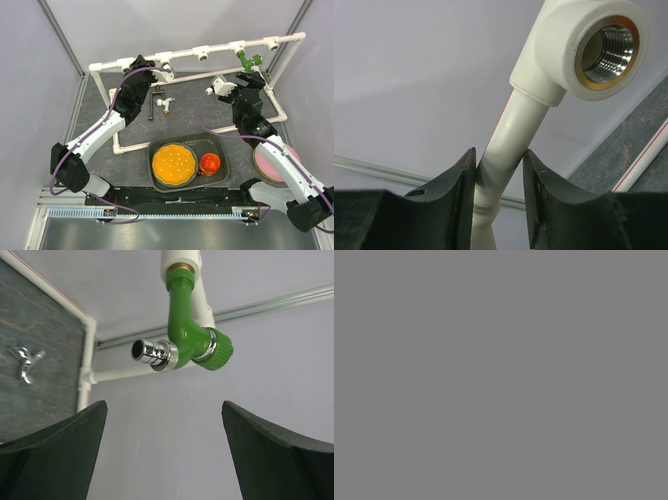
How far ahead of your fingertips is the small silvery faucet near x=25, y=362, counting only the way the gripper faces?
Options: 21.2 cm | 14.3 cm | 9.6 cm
21.2 cm
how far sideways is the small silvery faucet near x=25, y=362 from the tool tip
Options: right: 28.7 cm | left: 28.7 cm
left: 28.7 cm
